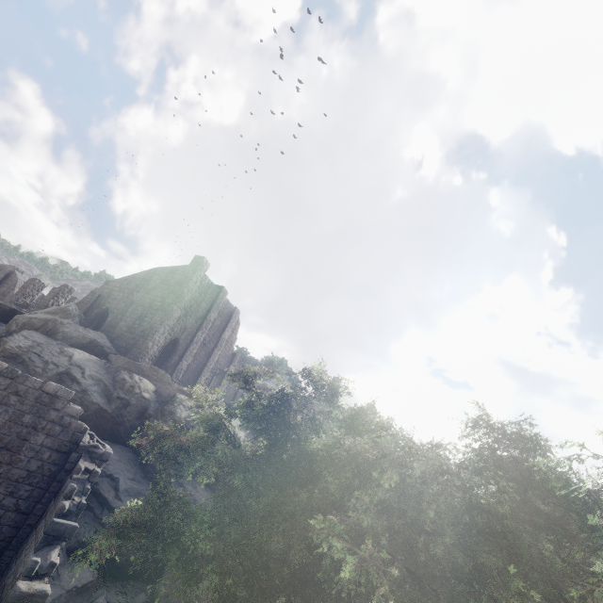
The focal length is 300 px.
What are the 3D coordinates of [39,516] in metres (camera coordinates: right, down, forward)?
(-9.63, 7.90, 11.06)

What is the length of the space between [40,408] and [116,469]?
23.4 ft

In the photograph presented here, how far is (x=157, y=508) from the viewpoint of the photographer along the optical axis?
7.50m

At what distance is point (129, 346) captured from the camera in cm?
2705

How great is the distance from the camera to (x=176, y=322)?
29719 millimetres

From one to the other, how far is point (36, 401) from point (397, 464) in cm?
1365

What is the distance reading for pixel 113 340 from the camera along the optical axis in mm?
27812

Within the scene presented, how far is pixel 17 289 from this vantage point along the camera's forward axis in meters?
35.1

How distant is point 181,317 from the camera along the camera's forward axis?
99.0 ft

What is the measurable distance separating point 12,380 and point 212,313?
893 inches

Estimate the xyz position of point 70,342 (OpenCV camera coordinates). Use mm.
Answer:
(-16938, 3001, 22078)

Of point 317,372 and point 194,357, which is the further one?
point 194,357

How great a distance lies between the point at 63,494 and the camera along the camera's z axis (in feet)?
33.6

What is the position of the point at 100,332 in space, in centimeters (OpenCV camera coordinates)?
(-1737, 264, 2603)

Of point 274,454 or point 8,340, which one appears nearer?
point 274,454

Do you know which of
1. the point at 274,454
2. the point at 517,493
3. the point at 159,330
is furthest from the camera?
the point at 159,330

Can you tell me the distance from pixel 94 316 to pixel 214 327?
11.8m

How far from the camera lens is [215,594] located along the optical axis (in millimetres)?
7035

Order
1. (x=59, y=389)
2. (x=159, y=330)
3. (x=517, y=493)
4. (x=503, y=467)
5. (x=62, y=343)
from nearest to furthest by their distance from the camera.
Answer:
(x=517, y=493) < (x=503, y=467) < (x=59, y=389) < (x=62, y=343) < (x=159, y=330)

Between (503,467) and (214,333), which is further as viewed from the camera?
(214,333)

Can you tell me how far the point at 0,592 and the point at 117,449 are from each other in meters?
9.50

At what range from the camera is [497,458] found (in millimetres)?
7953

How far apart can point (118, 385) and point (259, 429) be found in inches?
581
